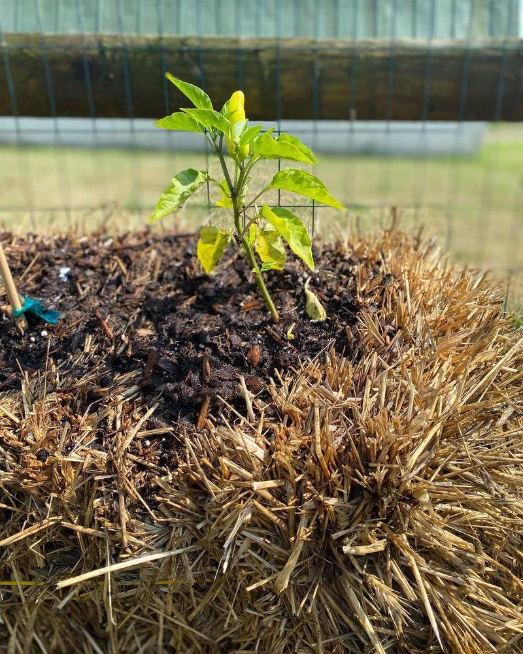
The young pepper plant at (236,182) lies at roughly 0.694 m from the camera.
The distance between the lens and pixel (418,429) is 0.635 m.
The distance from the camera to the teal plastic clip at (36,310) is 0.751 m.
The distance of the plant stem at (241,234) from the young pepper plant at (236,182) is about 0.041 m.
